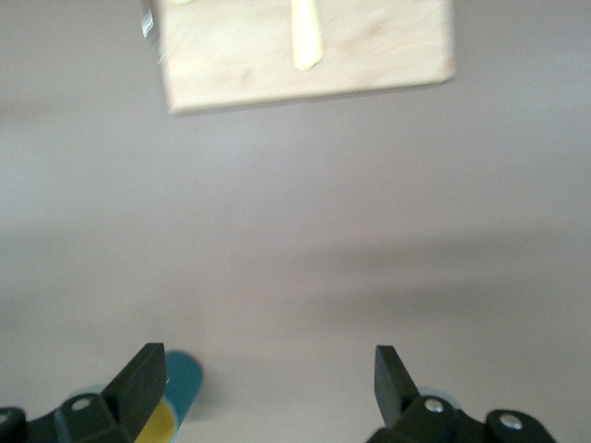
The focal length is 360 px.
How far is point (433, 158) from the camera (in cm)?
43.5
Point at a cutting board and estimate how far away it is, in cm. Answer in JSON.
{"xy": [226, 48], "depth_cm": 43.3}
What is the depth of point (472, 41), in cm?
41.6
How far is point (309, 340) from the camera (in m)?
0.474
